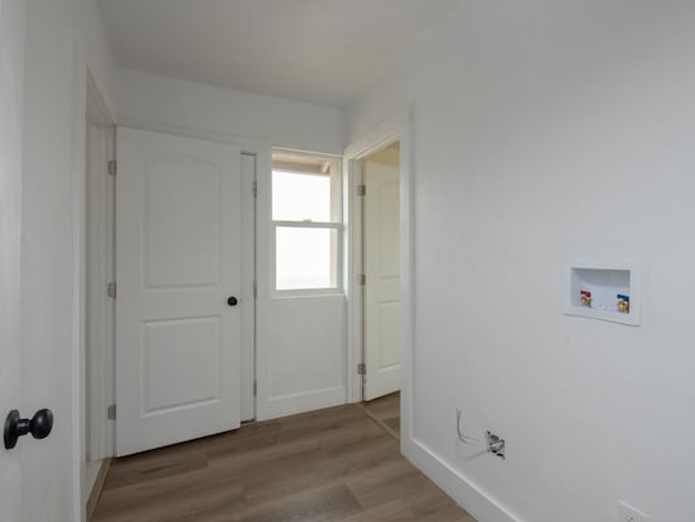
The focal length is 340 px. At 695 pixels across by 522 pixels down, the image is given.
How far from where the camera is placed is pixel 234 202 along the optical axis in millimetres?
2436

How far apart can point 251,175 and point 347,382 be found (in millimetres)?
1869

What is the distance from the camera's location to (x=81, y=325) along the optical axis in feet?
4.33

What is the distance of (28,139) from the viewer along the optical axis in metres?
0.92

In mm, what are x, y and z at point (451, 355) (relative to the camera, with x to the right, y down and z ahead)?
(551, 504, 1818)

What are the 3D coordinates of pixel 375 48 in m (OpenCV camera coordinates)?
(0.17, -1.31, 2.07)

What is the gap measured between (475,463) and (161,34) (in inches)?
112

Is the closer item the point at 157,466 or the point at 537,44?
the point at 537,44

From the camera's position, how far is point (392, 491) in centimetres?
182

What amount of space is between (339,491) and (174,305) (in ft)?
5.04

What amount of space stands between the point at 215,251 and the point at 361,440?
1670 mm

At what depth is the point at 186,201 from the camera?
227cm

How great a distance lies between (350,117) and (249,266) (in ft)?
4.95

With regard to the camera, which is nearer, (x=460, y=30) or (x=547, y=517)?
(x=547, y=517)

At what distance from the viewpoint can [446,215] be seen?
73.0 inches

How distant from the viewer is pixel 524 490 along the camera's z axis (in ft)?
4.68

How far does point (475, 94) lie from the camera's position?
1643 millimetres

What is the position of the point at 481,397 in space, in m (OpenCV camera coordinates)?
(0.64, 0.66, 1.64)

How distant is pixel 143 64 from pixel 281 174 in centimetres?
116

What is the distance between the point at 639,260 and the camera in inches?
42.4

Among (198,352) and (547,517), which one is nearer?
(547,517)

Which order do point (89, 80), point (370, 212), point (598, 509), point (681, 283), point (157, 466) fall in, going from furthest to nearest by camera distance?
point (370, 212), point (157, 466), point (89, 80), point (598, 509), point (681, 283)

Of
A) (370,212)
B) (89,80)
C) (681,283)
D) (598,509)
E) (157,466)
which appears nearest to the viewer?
(681,283)
